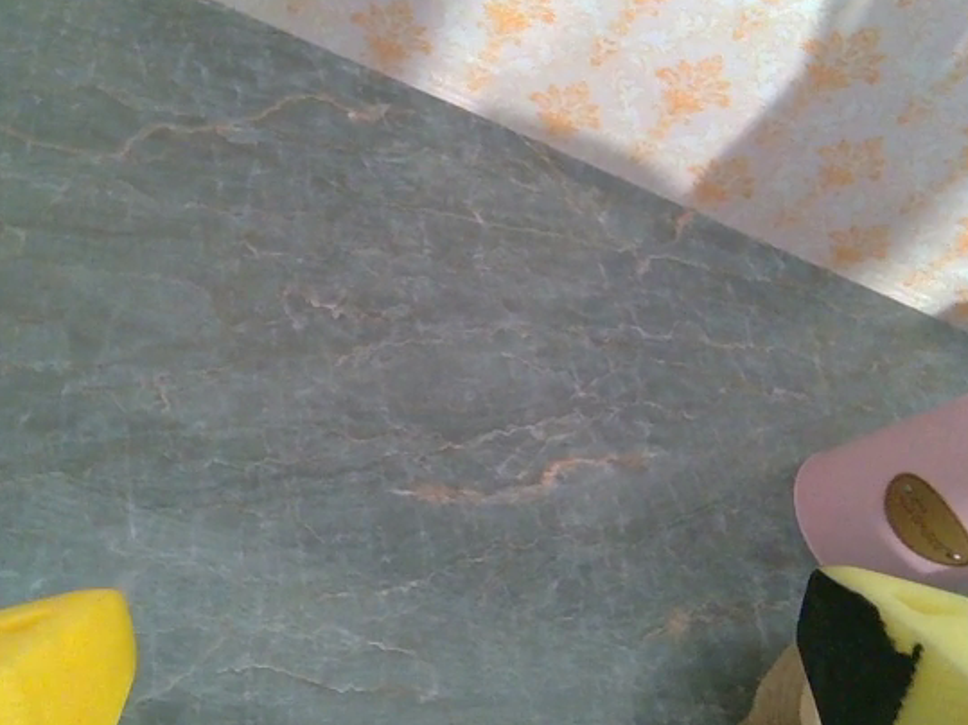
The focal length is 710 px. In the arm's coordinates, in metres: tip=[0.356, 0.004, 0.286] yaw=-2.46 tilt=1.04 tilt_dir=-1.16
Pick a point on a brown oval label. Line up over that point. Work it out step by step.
Brown oval label: at (920, 514)
Where the gripper would land: (222, 713)
Error right in the picture: about 0.364 m
Error up in the picture: about 0.103 m
Picture right, in the arm's axes = (cos(yaw), sin(yaw)) = (cos(-2.46), sin(-2.46)) = (-0.777, -0.630)
Picture up, in the arm's axes = (-sin(yaw), cos(yaw)) = (0.630, -0.777)
Move = error right * picture right + error up * picture up = 0.364 * (-0.777, -0.630) + 0.103 * (0.630, -0.777) = (-0.218, -0.309) m
Goal = tip + move = (0.356, 0.004) + (-0.218, -0.309) = (0.138, -0.305) m
Length of the move = sqrt((-0.218)^2 + (-0.309)^2) = 0.378 m
Lined up already (within 0.02 m)? 0.378 >= 0.02, so no
